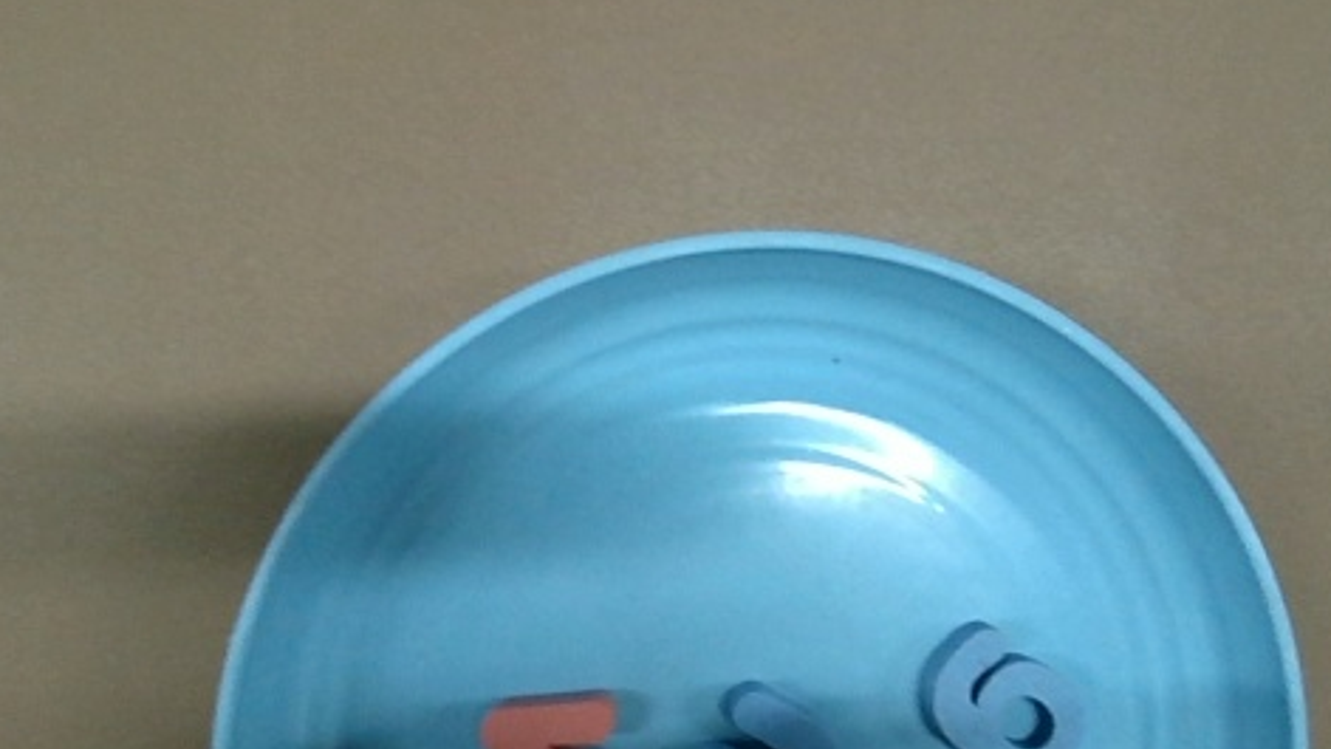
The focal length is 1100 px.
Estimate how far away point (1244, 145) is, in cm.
22.3
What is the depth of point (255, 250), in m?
0.21
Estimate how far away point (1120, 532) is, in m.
0.21
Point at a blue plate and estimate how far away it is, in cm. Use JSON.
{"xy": [705, 467], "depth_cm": 21.0}
